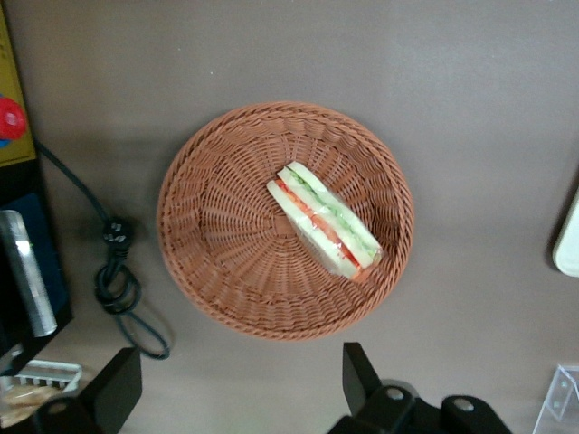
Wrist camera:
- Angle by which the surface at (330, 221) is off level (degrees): 47°
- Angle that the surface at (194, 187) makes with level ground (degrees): 61°
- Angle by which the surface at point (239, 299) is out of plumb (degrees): 34°
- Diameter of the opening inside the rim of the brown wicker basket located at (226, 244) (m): 0.273 m
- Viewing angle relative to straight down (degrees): 19°
